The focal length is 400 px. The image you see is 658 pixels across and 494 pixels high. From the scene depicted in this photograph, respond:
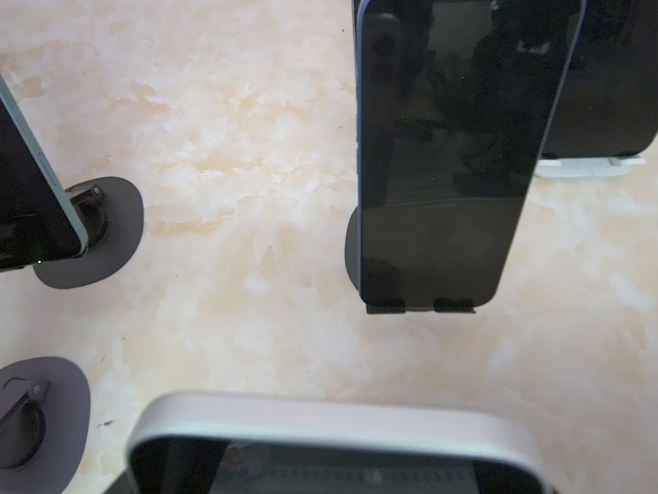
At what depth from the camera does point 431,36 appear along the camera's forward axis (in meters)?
0.13

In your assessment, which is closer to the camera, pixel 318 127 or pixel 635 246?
pixel 635 246

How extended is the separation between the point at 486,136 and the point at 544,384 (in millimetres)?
145

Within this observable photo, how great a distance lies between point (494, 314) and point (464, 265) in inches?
2.56

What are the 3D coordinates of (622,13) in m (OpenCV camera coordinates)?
(0.149, -0.111, 0.202)

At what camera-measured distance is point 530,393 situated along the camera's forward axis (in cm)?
22.5

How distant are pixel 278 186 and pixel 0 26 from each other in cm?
36.0

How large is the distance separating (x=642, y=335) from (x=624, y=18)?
16.1 centimetres

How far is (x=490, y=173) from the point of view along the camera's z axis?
163 mm

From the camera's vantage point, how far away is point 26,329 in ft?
0.87

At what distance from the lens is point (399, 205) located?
6.87 inches

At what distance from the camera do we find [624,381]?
0.22 meters

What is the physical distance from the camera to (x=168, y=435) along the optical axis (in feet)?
0.21

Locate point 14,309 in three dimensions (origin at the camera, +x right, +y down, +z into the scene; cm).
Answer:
(-21.5, 3.9, 27.3)

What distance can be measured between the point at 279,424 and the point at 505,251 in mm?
158

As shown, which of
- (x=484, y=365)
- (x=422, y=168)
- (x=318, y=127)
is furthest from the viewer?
(x=318, y=127)

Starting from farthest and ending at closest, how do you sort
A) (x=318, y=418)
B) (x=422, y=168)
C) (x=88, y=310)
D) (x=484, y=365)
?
(x=88, y=310), (x=484, y=365), (x=422, y=168), (x=318, y=418)

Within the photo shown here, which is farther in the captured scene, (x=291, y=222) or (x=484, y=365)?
(x=291, y=222)

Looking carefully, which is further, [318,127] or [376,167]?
[318,127]

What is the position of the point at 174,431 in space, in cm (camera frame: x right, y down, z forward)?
(-2.4, 2.7, 6.4)

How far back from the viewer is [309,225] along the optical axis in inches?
11.00

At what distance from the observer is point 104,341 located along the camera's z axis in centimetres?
25.9

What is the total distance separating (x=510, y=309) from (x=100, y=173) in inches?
12.24
